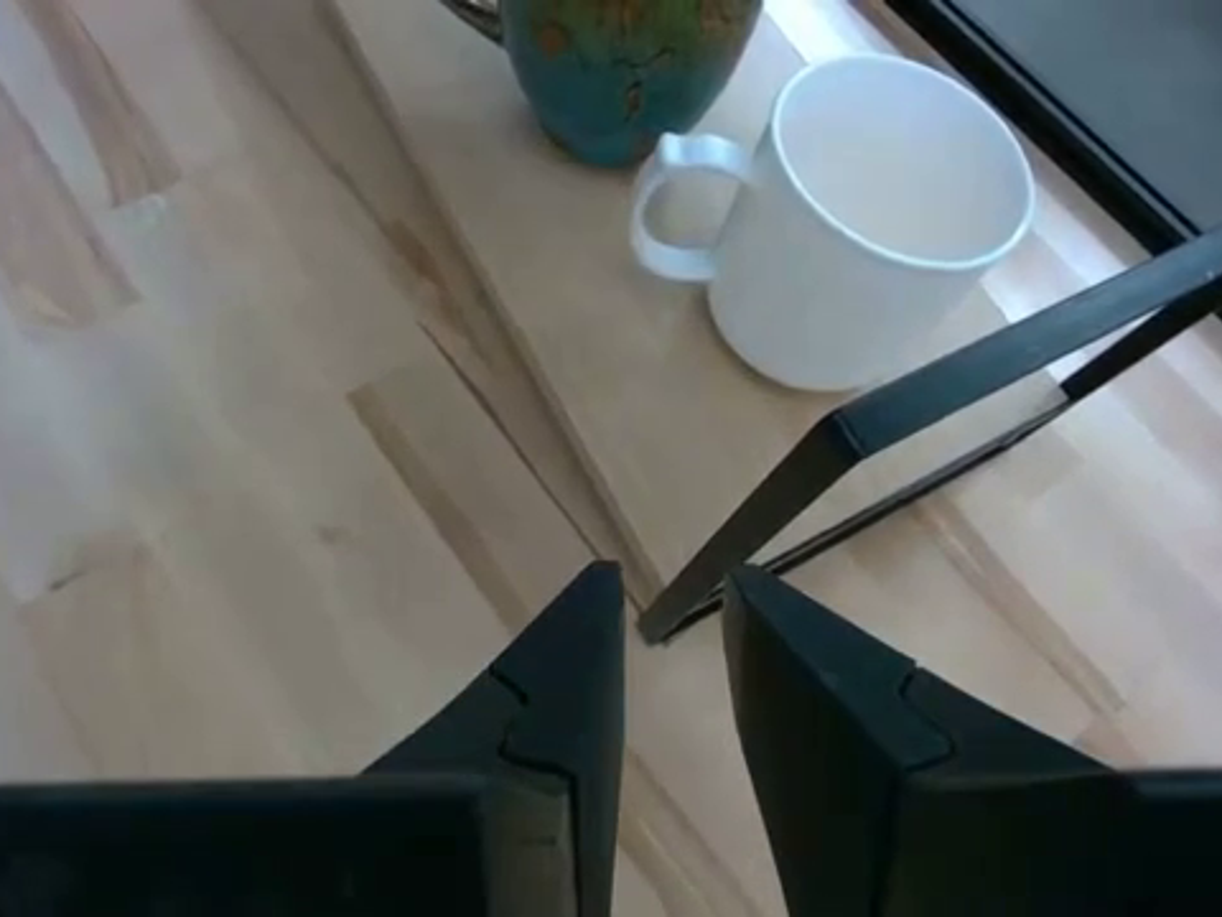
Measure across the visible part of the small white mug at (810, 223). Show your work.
True size ≈ 11.1 cm
Edge pixels: (717, 330), (940, 75)
Size in the image = sqrt((940 - 717)^2 + (330 - 75)^2) = 339 px
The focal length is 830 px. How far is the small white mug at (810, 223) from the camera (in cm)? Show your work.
Distance from the camera = focal length * true size / size in the image = 830 * 11.1 / 339 = 27.2 cm
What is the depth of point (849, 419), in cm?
15.4
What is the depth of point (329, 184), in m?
0.374
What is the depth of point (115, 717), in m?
0.272
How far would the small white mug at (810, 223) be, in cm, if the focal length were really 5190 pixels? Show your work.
Distance from the camera = focal length * true size / size in the image = 5190 * 11.1 / 339 = 169.9 cm
